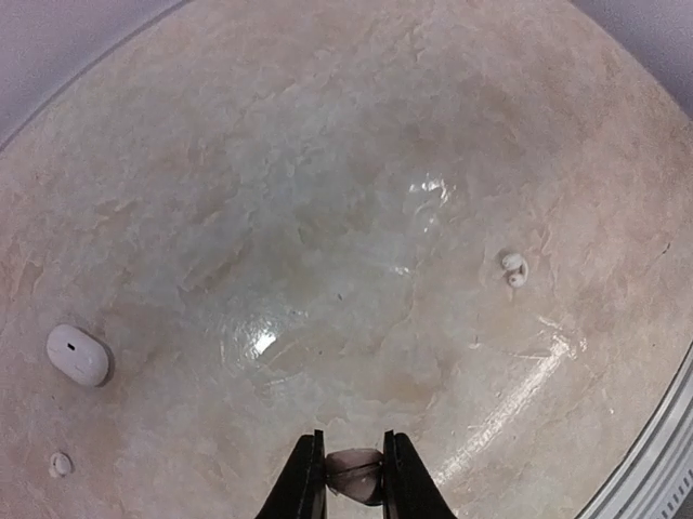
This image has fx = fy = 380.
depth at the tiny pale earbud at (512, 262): 30.5 centimetres.
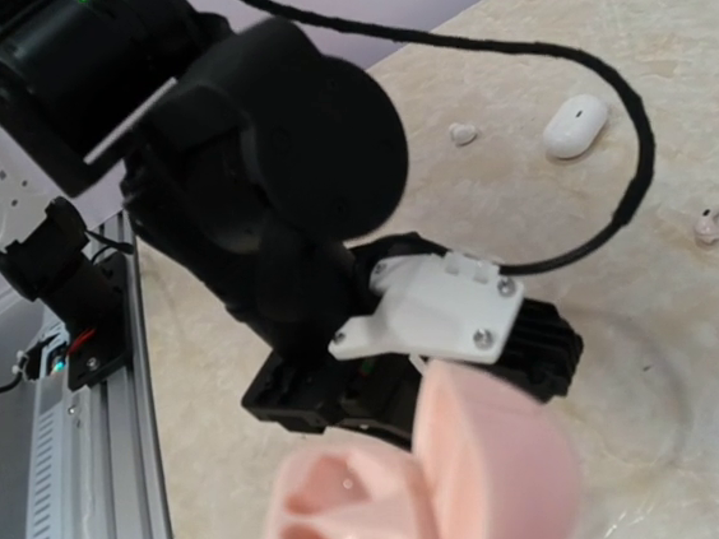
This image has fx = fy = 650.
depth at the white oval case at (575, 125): 47.7 centimetres.
